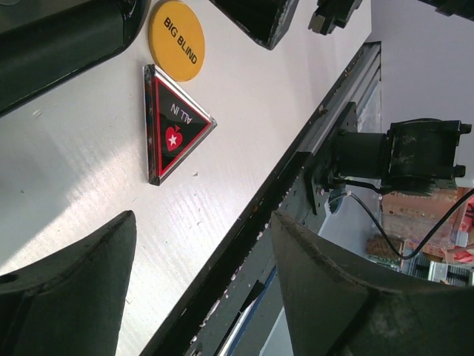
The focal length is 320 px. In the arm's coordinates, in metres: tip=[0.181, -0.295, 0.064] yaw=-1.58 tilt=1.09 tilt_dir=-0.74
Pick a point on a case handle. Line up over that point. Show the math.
Case handle: pixel (2, 52)
Spot straight below the gripper: (125, 200)
Error right in the image ~ -0.066 m
Error up in the image ~ 0.068 m
Image right, in the arm's axes = (cos(yaw), sin(yaw)) = (cos(-1.58), sin(-1.58)) = (-0.009, -1.000)
Image up, in the arm's axes = (-sin(yaw), cos(yaw)) = (1.000, -0.009)
Move = error right * image right + error up * image up = -0.066 * (-0.009, -1.000) + 0.068 * (1.000, -0.009) = (0.069, 0.065) m
Goal = tip + move = (0.181, -0.295) + (0.069, 0.065) = (0.250, -0.230) m
Distance to move = sqrt(0.069**2 + 0.065**2) = 0.095 m
Lined up to begin with (within 0.02 m)? 0.095 >= 0.02, so no
